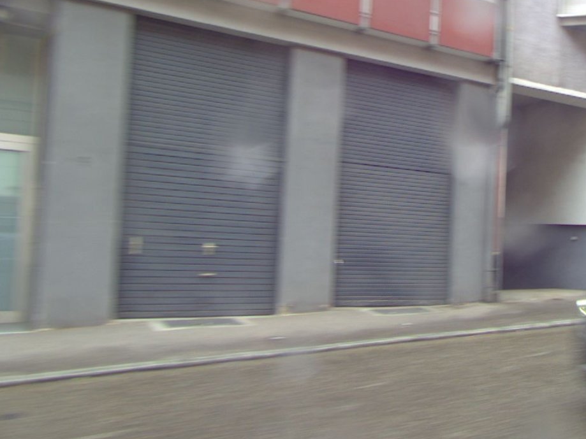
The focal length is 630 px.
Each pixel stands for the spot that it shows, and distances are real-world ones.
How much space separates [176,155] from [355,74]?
10.2 ft

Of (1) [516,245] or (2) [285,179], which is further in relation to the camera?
(1) [516,245]

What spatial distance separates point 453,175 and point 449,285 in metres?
1.86

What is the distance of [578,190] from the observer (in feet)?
42.0

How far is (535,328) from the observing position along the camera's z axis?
838cm

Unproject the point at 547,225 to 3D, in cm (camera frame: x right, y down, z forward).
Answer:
(581, 14, 1377)

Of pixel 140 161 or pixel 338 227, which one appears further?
pixel 338 227

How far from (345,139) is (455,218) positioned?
2.45m

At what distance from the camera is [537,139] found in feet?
45.9

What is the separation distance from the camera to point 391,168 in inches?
410

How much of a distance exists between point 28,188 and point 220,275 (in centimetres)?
274

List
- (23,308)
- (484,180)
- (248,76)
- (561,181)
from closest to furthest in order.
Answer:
1. (23,308)
2. (248,76)
3. (484,180)
4. (561,181)

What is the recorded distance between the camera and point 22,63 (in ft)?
28.8

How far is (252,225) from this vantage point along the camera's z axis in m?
9.39

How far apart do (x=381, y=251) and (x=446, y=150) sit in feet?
6.96

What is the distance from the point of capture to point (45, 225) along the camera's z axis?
818cm

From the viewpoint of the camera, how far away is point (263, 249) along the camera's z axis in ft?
30.9

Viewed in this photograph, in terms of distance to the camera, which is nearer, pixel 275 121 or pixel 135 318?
pixel 135 318

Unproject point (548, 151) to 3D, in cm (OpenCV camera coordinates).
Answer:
(580, -147, 1362)

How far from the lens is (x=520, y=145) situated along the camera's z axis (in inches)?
573

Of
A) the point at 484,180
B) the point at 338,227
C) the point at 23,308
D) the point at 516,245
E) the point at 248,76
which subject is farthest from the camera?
the point at 516,245

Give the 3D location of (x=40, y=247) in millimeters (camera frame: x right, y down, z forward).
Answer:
(-3043, 326, 8132)

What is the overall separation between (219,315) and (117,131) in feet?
9.07
